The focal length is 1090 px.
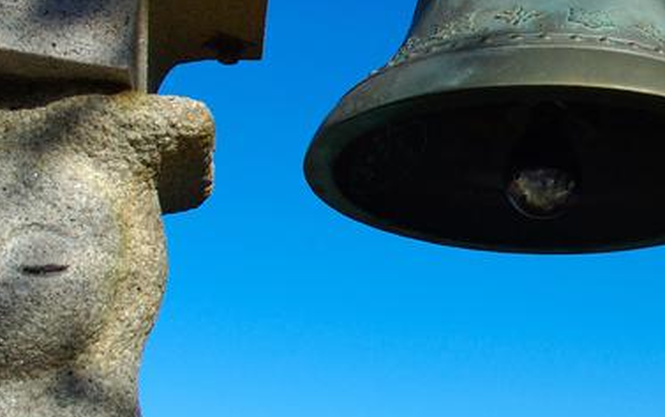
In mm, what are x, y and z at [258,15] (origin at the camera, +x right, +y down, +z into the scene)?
(-146, -395, 2300)

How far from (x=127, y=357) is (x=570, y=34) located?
96 cm

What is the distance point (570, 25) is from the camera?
6.53 feet

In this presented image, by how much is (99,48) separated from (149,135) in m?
0.17

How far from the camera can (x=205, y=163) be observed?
205 centimetres

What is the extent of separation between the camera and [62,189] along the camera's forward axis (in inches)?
75.1

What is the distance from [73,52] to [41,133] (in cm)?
15

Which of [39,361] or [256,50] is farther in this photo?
[256,50]

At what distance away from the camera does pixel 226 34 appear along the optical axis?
2433 millimetres

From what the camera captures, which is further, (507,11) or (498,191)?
(498,191)

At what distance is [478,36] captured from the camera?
6.63ft

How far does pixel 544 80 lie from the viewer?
185cm

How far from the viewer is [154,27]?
7.76ft

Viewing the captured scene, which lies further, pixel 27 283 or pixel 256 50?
pixel 256 50

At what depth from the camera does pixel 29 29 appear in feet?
6.54

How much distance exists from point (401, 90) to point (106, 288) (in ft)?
2.00

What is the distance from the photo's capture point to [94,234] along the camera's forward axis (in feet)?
6.17

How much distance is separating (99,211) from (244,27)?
64cm

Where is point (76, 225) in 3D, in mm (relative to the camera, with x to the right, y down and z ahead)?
(-410, 28, 1879)

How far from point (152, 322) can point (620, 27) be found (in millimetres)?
1004

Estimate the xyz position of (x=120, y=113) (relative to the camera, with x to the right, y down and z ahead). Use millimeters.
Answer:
(-358, -163, 1976)
